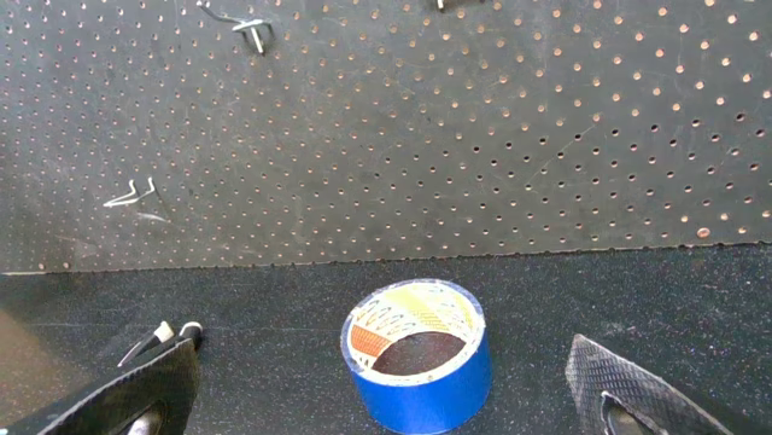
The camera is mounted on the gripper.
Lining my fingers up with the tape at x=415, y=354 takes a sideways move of 2.0 centimeters to the right.
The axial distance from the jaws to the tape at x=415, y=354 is 13.6 centimeters.
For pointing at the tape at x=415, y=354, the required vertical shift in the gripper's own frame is down.
